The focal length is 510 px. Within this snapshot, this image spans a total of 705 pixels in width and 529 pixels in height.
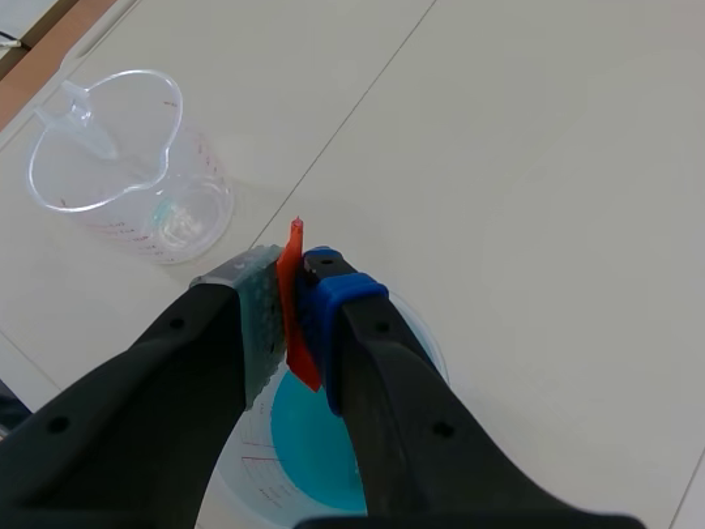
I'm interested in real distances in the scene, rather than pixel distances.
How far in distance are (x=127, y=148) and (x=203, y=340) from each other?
0.279 metres

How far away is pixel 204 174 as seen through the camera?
281 millimetres

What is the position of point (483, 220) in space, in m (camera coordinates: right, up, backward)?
(0.074, 0.025, -0.288)

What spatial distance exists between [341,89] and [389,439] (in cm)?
31.6

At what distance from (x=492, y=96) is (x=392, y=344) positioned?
10.84 inches

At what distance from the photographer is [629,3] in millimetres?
323

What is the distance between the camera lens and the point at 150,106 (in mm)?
301

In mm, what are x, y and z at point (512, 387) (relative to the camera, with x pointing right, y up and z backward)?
(78, -60, -250)

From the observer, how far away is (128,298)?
321mm

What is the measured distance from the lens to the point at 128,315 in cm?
31.6

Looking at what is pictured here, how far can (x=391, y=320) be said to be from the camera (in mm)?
94

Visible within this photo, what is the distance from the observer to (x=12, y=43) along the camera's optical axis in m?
0.821

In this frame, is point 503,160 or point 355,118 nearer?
point 503,160

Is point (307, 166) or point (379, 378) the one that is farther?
point (307, 166)

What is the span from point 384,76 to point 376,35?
4.0cm

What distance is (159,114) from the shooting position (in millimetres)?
307

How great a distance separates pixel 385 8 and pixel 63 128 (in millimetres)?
236

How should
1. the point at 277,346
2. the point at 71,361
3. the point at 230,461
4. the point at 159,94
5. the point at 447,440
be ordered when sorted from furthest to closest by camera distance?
the point at 71,361, the point at 159,94, the point at 230,461, the point at 277,346, the point at 447,440

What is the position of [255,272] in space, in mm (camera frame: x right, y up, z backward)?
(-21, -2, -110)

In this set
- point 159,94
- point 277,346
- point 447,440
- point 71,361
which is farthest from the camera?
point 71,361

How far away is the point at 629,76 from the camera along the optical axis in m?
0.303

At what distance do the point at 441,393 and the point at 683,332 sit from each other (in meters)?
0.223
